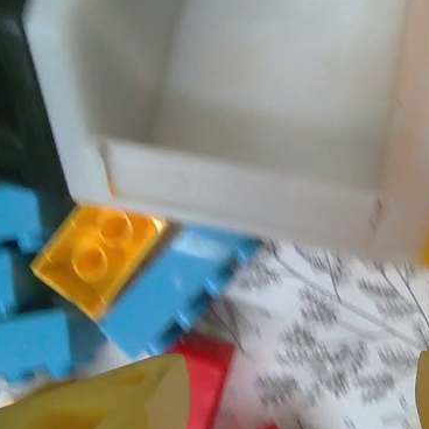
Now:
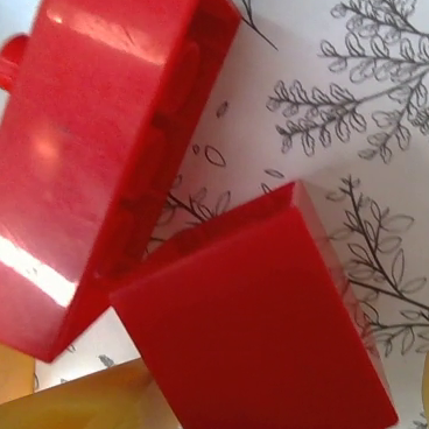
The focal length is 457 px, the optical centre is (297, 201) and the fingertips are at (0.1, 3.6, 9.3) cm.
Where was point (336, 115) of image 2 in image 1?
[287, 389]
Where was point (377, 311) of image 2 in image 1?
out of view
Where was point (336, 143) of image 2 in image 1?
[289, 402]
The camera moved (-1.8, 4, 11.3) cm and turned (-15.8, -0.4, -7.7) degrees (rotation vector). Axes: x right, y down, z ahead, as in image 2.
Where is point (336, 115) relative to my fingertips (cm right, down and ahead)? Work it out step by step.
In image 1: (287, 389)
Lens distortion: small
With the camera's turn undone = (287, 389) rotated by (15.8, 0.4, 7.7) degrees = (276, 251)
Shift in y = 251 − 115 = 136 px
Pixels from centre = 251 − 201 = 50 px
Depth = (focal length × move down − pixels from centre × move ahead) ÷ shift = (457 × 4 − 50 × 11.3) ÷ 136 = (1828 − 565) ÷ 136 = 1263 ÷ 136 = 9.3 cm
Right of the camera = (x − centre x) × depth ÷ focal length = (336 − 297) × 9.3 ÷ 457 = 0.8 cm
Down from the camera = (y − centre y) × depth ÷ focal length = (115 − 201) × 9.3 ÷ 457 = -1.8 cm
Offset = (right, down, depth) − fingertips = (0.8, -1.8, 9.3) − (0.1, 3.6, 9.3) = (0.7, -5.4, 0.0) cm
Between the fingers? no
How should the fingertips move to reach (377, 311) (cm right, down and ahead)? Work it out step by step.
In image 1: out of view, so can't triangulate
Estimated depth ≈ 10.0 cm
Right of the camera = (x − centre x) × depth ÷ focal length = (377 − 297) × 10.0 ÷ 457 = 1.8 cm
Down from the camera = (y − centre y) × depth ÷ focal length = (311 − 201) × 10.0 ÷ 457 = 2.4 cm
Offset = (right, down, depth) − fingertips = (1.8, 2.4, 10.0) − (0.1, 3.6, 9.3) = (1.7, -1.2, 0.7) cm
Between the fingers? maybe
